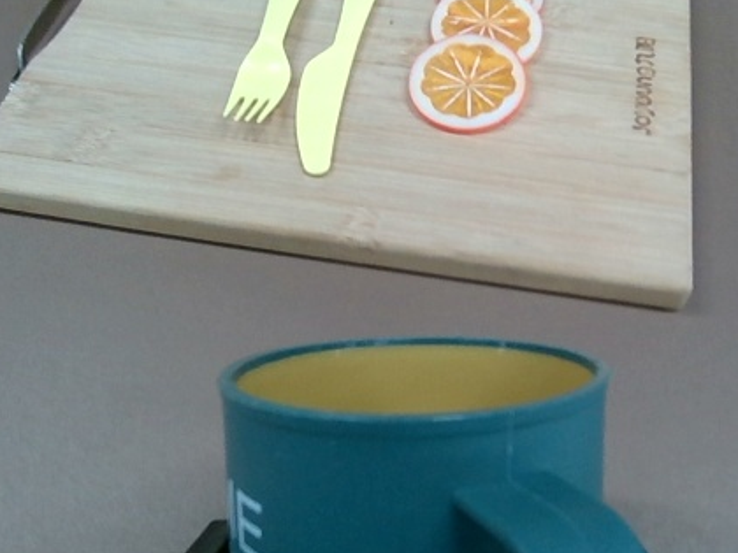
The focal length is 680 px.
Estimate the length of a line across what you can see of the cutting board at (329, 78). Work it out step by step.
Real size ≈ 32.0 cm
Edges: (53, 38), (690, 131)
Apparent size = √((690 − 53)² + (131 − 38)²) = 644 px
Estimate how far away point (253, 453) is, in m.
0.111
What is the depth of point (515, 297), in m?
0.295
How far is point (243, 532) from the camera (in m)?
0.117
